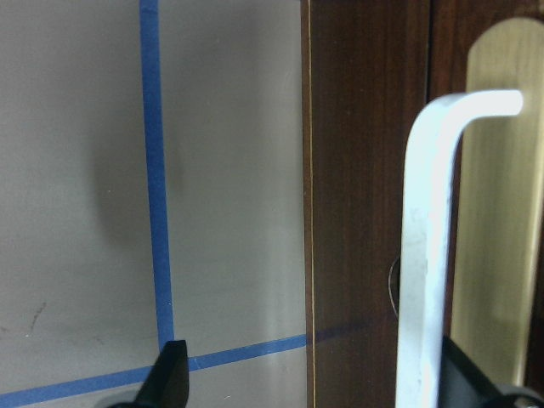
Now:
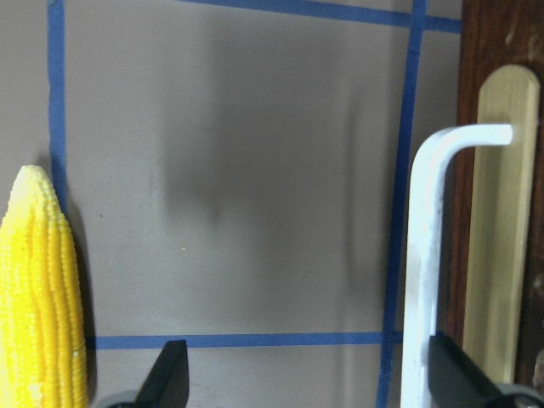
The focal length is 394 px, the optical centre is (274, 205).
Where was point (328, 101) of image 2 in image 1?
[30, 79]
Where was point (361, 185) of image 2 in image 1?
[100, 189]
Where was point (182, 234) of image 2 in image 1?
out of view
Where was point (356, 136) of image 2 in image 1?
[82, 125]
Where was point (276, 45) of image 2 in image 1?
out of view
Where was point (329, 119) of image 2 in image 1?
[35, 104]
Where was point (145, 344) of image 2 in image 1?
out of view
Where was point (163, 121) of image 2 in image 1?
out of view
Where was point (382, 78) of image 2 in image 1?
[109, 47]
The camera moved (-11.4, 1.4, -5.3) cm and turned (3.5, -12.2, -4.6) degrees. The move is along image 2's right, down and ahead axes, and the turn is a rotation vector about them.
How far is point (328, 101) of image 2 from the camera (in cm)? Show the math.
Same point in image 1: (30, 79)
Lens distortion: small
Without the rotation = (30, 79) rotated by (-3.5, 12.2, 4.6) degrees = (145, 102)
Shift in x = 145 - 328 = -183 px
Pixels from centre = 145 - 274 = -129 px
Depth = (focal length * move right - pixels from centre * move ahead) / shift = (394 * (-11.4) - (-129) * (-5.3)) / (-183) = (-4491.6 - 683.7) / (-183) = -5175.3 / (-183) = 28.3 cm
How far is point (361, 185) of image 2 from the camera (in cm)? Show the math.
Same point in image 1: (100, 189)
Lens distortion: small
Without the rotation = (100, 189) rotated by (-3.5, 12.2, 4.6) degrees = (194, 204)
Shift in x = 194 - 361 = -167 px
Pixels from centre = 194 - 274 = -80 px
Depth = (focal length * move right - pixels from centre * move ahead) / shift = (394 * (-11.4) - (-80) * (-5.3)) / (-167) = (-4491.6 - 424) / (-167) = -4915.6 / (-167) = 29.4 cm
